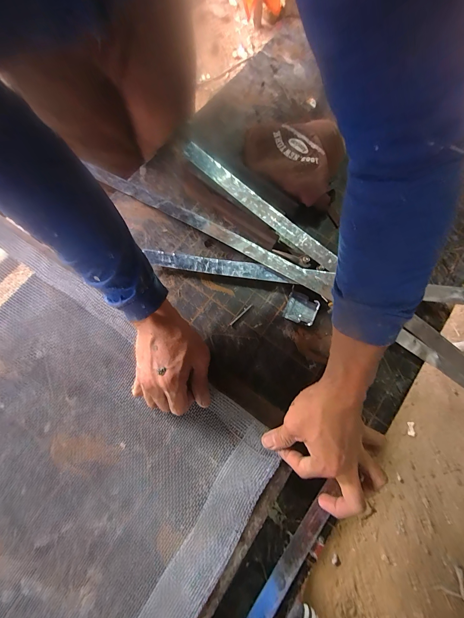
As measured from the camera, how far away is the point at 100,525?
36.0 cm

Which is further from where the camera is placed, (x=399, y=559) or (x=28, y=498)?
(x=399, y=559)

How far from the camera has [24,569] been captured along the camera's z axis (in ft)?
1.129

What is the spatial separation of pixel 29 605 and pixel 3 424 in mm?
223

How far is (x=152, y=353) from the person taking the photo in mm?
339

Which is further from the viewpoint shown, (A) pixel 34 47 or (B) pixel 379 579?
(B) pixel 379 579

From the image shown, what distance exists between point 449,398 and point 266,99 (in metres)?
1.175

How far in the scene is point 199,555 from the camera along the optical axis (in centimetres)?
33.7

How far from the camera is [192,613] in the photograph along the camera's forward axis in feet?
1.035

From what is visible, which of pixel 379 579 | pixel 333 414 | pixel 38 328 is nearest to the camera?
pixel 333 414

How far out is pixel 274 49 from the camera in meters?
0.603

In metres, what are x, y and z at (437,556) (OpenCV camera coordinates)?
(0.677, 0.815, 0.882)

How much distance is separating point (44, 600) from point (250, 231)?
1.922ft

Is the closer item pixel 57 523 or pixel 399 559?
pixel 57 523

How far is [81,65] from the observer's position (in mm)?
430

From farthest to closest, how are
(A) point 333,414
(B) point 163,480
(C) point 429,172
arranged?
(B) point 163,480 → (A) point 333,414 → (C) point 429,172

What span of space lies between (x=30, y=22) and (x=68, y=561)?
72.1 cm

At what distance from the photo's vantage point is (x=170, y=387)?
0.328 meters

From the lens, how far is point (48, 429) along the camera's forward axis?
38.6 cm

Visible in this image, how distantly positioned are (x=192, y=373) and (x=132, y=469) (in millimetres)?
168

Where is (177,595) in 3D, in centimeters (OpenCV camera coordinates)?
(-6.7, 34.7, 32.5)

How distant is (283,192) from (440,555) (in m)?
1.252

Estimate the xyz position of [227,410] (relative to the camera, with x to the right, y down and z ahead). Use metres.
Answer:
(-0.007, 0.146, 0.387)
